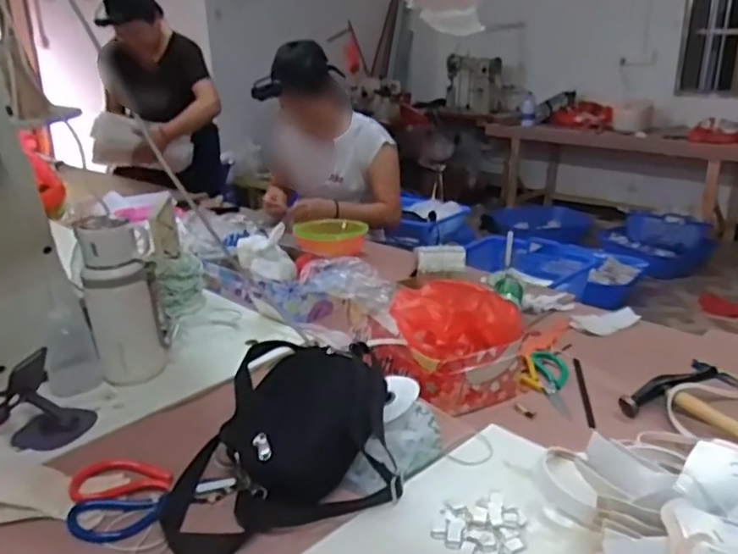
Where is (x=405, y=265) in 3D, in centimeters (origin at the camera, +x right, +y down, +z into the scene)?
(8.9, -2.7, 149.5)

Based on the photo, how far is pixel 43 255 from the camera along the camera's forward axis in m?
0.840

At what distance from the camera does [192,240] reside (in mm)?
1482

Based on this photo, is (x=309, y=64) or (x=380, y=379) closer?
(x=380, y=379)

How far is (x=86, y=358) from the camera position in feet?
2.822

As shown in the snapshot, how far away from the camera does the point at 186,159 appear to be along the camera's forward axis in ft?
7.212

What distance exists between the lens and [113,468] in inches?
28.40

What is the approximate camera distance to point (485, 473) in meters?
0.677

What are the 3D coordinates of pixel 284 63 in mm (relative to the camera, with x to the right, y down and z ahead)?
(-227, -579, 1703)

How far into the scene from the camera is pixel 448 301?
36.79 inches

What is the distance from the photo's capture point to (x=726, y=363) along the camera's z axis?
1.022 meters

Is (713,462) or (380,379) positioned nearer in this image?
(713,462)

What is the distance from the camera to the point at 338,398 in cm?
73.2

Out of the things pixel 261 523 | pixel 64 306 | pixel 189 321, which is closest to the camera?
pixel 261 523

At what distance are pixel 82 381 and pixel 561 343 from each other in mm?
789

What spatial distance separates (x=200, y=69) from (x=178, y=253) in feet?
4.904

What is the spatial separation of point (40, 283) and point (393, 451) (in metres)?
0.514

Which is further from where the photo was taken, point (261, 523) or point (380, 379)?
point (380, 379)

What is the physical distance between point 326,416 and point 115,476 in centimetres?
24.5

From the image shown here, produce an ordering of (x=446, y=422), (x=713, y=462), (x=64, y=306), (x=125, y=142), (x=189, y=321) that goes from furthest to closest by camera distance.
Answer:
(x=125, y=142)
(x=189, y=321)
(x=64, y=306)
(x=446, y=422)
(x=713, y=462)

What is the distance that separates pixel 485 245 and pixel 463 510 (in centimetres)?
154.4

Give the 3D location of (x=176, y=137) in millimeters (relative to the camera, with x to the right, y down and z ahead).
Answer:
(-643, -467, 2126)

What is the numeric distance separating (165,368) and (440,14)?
2.551 feet
